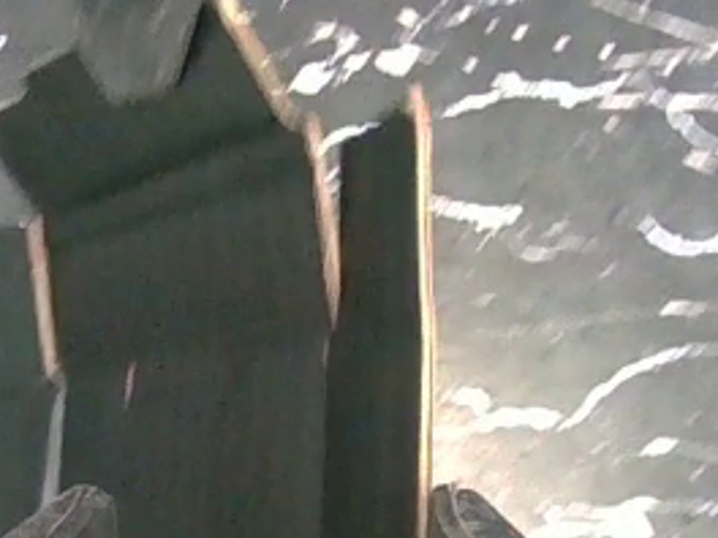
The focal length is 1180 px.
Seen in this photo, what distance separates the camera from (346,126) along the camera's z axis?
11.49 inches

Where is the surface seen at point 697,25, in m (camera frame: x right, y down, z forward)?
(0.083, -0.059, 0.300)

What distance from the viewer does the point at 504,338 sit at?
0.282 metres

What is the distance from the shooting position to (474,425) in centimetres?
27.8

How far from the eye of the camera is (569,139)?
0.293 metres

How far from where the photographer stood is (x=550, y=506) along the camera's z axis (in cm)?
27.4

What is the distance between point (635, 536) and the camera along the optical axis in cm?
27.3

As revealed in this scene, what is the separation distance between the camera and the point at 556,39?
299 millimetres

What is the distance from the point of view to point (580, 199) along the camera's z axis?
290 millimetres

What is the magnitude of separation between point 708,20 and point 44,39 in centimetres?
16.4

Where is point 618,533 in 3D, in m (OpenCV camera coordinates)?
(0.061, 0.062, 0.273)

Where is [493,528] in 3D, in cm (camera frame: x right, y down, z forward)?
(1.4, 2.8, 12.4)

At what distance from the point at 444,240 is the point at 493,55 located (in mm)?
48

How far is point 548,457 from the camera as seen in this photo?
0.276 metres
